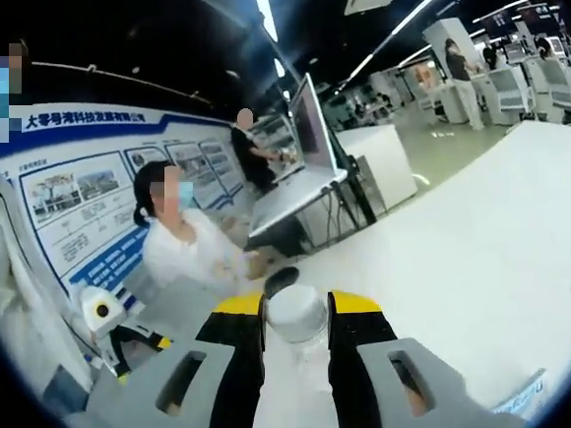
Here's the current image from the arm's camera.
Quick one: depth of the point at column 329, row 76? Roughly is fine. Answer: 385 cm.
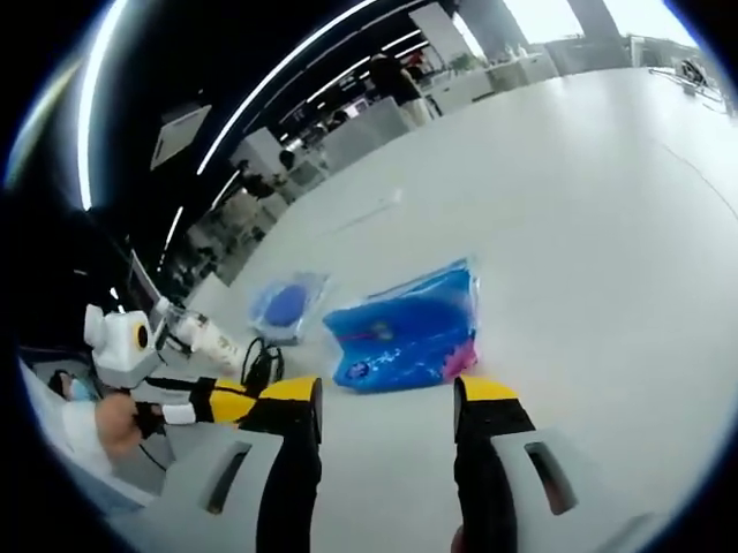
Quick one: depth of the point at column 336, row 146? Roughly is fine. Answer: 115 cm.
